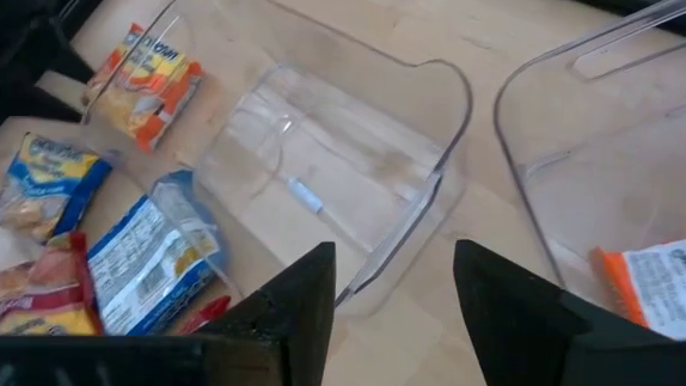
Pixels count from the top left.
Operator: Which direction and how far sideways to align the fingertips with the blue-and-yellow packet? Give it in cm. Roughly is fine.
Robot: 33 left
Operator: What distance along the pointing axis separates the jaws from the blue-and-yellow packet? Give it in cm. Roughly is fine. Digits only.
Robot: 28
